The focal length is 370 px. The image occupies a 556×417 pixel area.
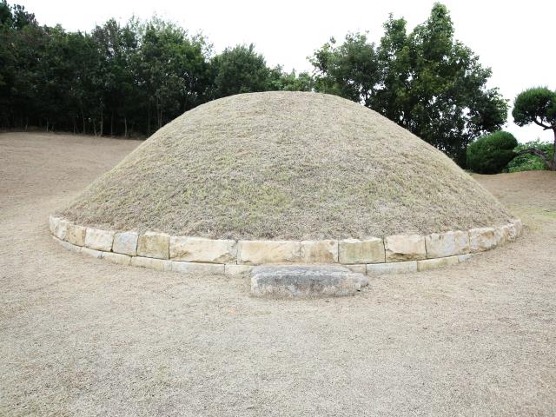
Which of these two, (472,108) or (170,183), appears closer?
(170,183)

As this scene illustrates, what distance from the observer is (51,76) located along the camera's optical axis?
21.6 m

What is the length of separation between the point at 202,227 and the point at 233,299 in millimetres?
1431

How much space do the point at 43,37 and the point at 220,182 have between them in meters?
23.8

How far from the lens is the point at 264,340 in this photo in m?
3.23

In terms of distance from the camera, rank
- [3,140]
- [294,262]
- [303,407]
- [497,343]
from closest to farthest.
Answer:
1. [303,407]
2. [497,343]
3. [294,262]
4. [3,140]

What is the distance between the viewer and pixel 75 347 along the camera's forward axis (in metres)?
3.14

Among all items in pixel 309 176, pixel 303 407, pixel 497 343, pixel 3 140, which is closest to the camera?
pixel 303 407

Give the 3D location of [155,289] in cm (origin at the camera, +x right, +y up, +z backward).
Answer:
(-150, -99, -450)

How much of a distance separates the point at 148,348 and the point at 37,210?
8150 mm

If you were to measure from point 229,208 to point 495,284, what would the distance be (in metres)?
3.66

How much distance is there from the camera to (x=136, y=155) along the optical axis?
25.1ft

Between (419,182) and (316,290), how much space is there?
3.13 metres

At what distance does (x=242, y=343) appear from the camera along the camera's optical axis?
3.20 metres

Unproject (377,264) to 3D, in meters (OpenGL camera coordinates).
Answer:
(1.34, -0.76, -5.00)

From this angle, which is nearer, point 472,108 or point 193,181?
point 193,181

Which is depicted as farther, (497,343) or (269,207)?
(269,207)

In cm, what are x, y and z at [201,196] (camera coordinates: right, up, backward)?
(-119, 18, -571)

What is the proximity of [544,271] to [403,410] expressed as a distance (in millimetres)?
4007

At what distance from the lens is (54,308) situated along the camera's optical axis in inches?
156

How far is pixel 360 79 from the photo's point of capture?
61.7ft

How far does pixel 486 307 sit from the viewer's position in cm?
395

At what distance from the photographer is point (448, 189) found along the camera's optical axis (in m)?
6.48
